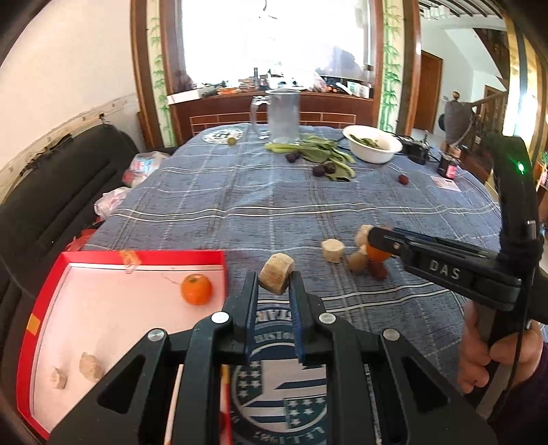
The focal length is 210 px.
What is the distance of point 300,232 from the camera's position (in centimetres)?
27.4

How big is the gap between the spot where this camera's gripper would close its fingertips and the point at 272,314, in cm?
7.7

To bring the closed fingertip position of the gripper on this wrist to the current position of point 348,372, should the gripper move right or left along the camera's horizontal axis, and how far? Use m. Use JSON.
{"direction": "right", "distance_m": 0.024}

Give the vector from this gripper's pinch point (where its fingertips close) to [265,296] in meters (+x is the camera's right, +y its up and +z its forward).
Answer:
(-0.006, -0.037, 0.074)

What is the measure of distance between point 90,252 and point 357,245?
0.350 meters

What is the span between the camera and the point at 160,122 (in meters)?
1.241

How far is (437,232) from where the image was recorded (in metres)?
0.264

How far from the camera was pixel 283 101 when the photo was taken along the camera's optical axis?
1.387ft

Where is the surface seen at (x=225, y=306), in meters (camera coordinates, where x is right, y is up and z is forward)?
(-0.021, -0.036, 0.089)

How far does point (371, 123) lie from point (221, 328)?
1287 millimetres

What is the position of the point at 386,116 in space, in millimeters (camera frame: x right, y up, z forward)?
(743, 712, 1083)

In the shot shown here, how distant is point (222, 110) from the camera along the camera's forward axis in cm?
103.8

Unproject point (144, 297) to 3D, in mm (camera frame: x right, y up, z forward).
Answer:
(-140, -79, 190)

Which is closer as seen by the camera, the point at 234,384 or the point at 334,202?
the point at 234,384

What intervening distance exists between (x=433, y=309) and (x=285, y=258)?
0.648 ft

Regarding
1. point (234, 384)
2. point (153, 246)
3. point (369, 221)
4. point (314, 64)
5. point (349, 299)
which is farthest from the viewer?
point (314, 64)

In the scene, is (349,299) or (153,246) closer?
(349,299)

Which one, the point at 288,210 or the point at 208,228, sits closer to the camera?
the point at 208,228

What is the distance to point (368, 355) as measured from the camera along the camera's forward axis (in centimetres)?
6.2

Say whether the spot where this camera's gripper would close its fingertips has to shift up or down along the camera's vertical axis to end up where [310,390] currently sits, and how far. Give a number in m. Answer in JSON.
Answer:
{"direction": "down", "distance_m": 0.100}

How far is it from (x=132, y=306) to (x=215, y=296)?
0.321 feet

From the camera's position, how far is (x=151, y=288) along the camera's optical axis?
200 mm

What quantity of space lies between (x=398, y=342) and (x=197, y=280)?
0.173m

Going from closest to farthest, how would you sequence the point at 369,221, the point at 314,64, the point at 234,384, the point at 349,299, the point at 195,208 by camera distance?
the point at 234,384 → the point at 349,299 → the point at 369,221 → the point at 195,208 → the point at 314,64

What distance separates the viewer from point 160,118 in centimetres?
121.9

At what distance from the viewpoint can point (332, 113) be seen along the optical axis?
99.6 cm

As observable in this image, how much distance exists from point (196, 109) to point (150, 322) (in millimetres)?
1211
